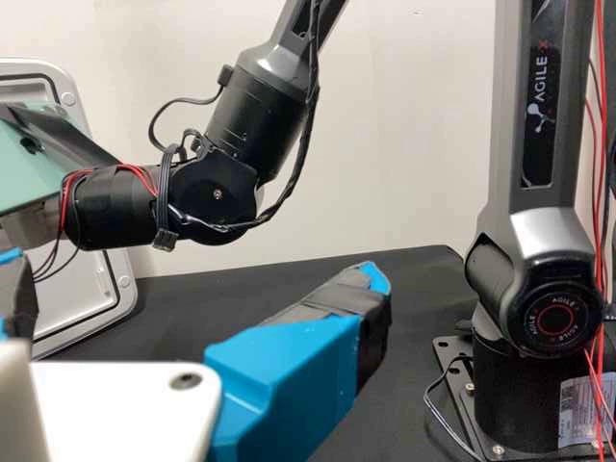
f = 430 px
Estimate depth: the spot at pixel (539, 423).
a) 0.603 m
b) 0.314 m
b)
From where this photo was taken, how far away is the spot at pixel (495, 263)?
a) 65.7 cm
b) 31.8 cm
b)
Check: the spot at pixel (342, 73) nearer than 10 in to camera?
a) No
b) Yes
a)
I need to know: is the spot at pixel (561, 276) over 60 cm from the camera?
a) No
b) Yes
a)
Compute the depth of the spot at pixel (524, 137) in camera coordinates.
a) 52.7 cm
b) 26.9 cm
b)
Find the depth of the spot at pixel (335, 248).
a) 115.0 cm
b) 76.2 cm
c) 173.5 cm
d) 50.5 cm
b)
